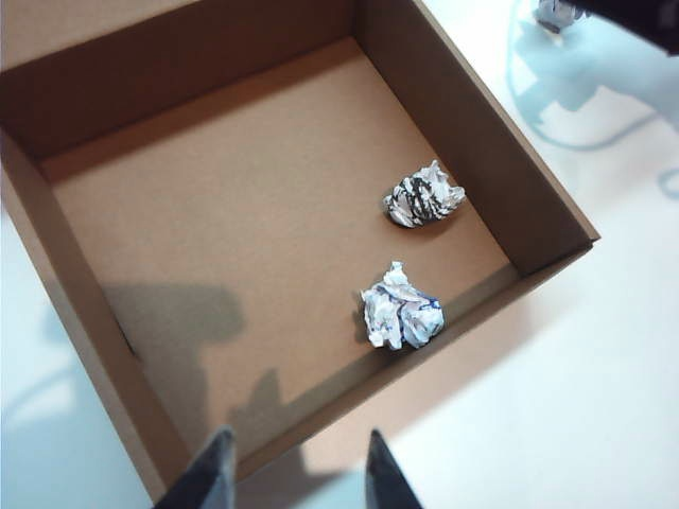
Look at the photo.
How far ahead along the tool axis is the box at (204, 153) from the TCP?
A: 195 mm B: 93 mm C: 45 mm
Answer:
A
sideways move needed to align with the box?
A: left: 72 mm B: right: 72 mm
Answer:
A
